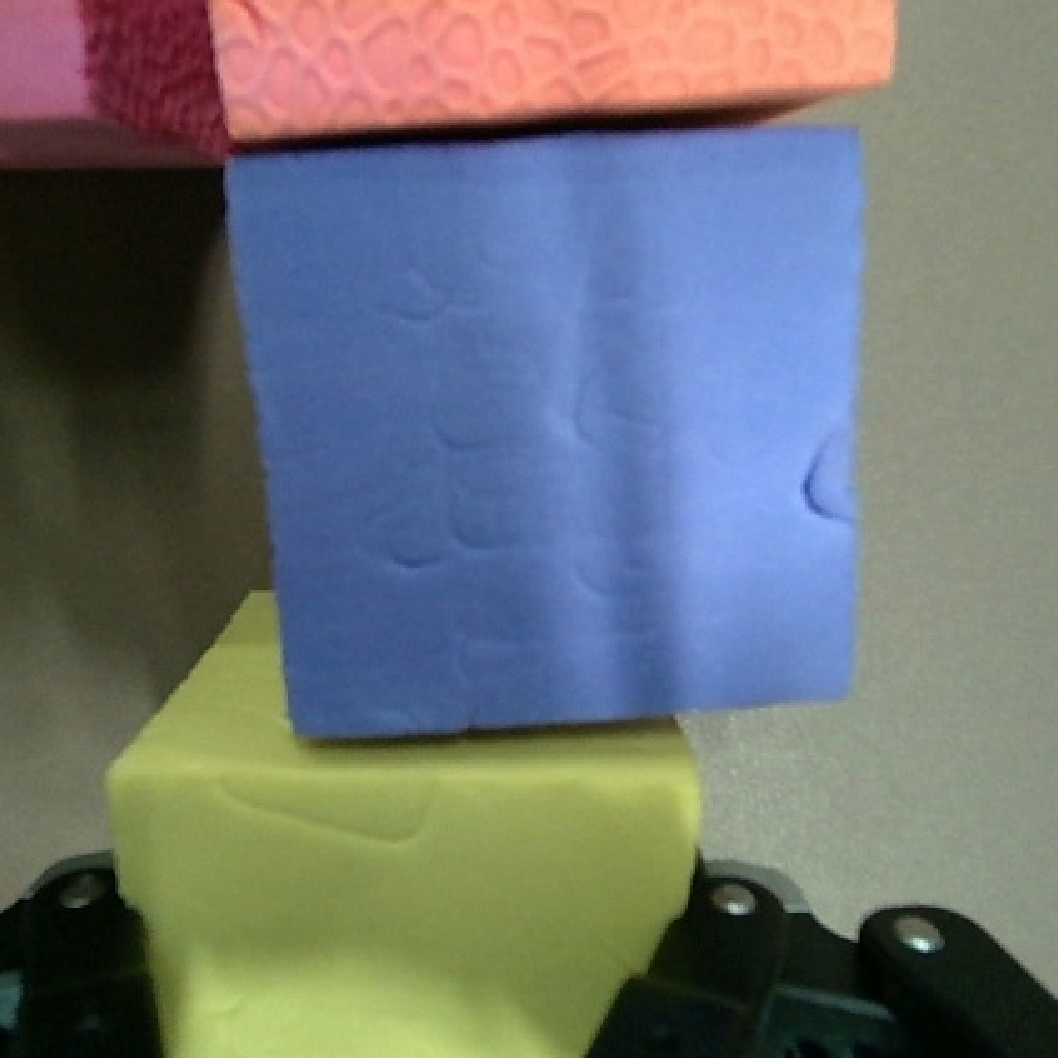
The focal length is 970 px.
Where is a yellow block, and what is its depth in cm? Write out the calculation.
Location: (366, 896)
Opposite edges: (113, 826), (696, 826)
Apparent size = 696 − 113 = 583 px
Real size ≈ 6.2 cm
Distance from the camera = focal length × real size / apparent size = 970 × 6.2 / 583 = 10.3 cm
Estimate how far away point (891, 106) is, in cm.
14.2
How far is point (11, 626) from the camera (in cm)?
15.7
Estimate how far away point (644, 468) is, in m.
0.095
